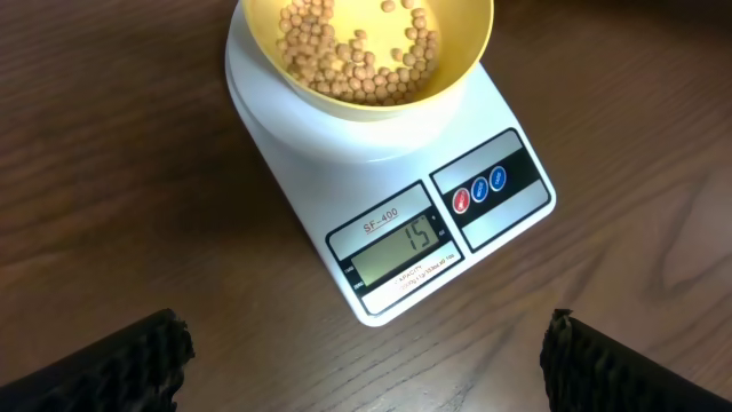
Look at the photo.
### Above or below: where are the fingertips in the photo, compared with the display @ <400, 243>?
Below.

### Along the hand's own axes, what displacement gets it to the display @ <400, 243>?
0.019 m to the right, 0.043 m down, 0.116 m forward.

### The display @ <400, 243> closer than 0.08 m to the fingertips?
No.

